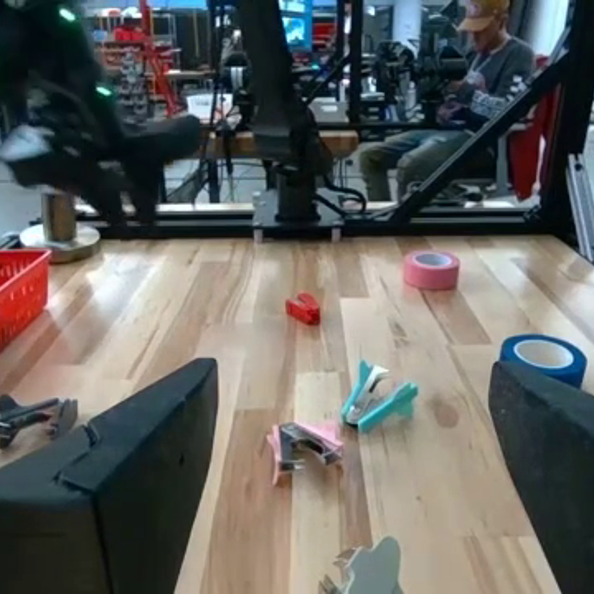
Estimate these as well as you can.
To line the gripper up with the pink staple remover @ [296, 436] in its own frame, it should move 0.019 m to the left and 0.144 m down.
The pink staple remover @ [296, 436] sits 0.247 m from the gripper's fingertips.
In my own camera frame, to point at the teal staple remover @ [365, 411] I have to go down.
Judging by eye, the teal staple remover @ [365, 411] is 0.382 m from the camera.
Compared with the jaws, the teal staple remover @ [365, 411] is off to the right.
